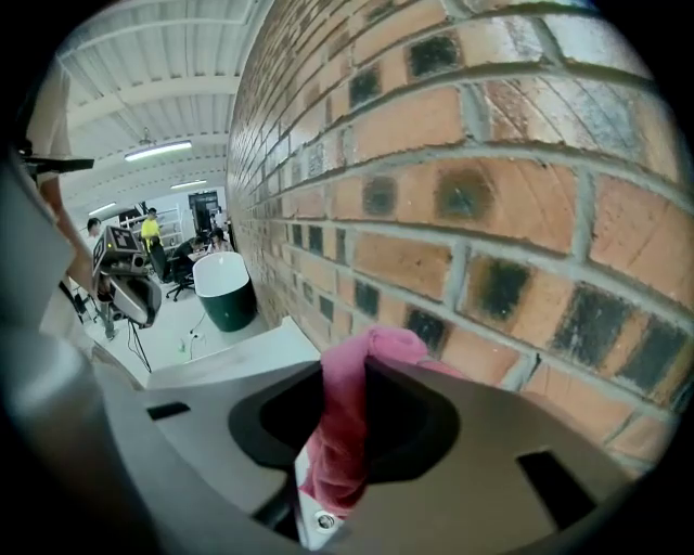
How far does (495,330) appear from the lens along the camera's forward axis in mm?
92

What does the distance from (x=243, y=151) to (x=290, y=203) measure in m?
0.795

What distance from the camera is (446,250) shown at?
112mm

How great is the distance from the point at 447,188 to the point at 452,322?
10.5cm

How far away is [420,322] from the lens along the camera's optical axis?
145mm

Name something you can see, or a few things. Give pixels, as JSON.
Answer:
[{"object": "crumpled pink cloth", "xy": [380, 345]}]

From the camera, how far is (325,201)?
0.702 ft

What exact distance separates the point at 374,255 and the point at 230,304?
1.760 meters

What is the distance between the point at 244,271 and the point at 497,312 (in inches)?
83.47

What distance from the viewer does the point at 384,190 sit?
0.456ft

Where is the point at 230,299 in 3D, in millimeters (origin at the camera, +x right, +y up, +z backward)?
(-1143, -249, -1412)

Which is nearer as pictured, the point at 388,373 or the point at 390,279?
the point at 388,373

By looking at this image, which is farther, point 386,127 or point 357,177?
point 357,177

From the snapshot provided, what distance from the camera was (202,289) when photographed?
144.0 cm

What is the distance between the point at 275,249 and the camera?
0.481m

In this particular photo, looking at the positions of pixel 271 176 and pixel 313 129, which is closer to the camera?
pixel 313 129

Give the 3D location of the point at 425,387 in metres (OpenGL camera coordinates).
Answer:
(0.035, -0.051, -0.061)

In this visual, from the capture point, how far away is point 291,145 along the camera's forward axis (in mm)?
255
